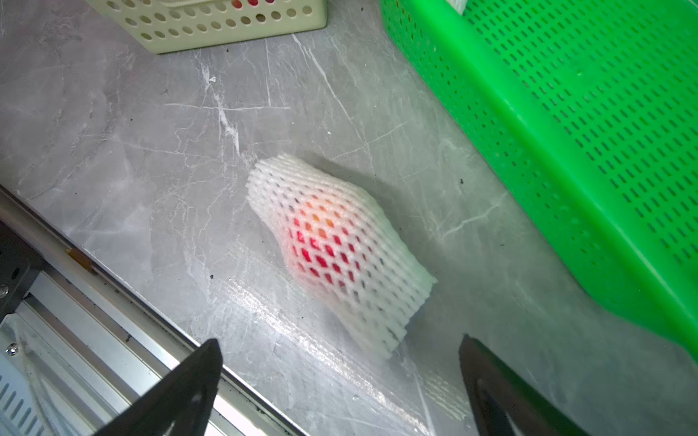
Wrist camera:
Along the viewing direction, how far away is the metal rail seen at 113,298? Use a full sentence.
The depth of the metal rail seen at 113,298 is 22.6 centimetres.
Is the surface at 445,19 located more distant from the camera compared to the surface at 92,309? (Y/N)
N
What distance separates the surface at 365,146 from the camera? Use a full sentence.
From the lens, the surface at 365,146 is about 21.6 centimetres away.
